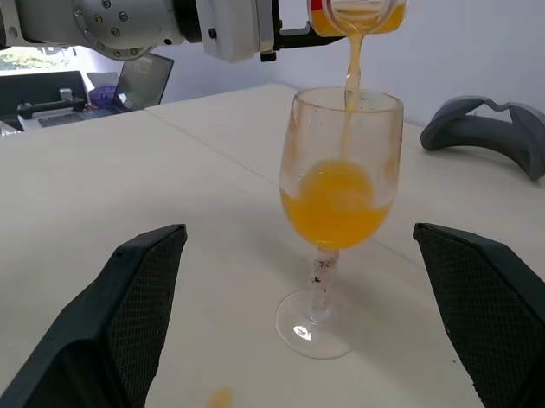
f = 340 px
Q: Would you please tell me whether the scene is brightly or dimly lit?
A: The scene is brightly lit.
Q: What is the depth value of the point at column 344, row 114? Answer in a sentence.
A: The point at column 344, row 114 sits about 0.162 meters away.
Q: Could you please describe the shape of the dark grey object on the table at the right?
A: It is curved like an arch.
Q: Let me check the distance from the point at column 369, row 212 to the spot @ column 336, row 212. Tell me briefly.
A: 0.019 meters
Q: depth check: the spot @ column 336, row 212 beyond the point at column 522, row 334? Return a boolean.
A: true
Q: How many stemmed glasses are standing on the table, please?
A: Just one.
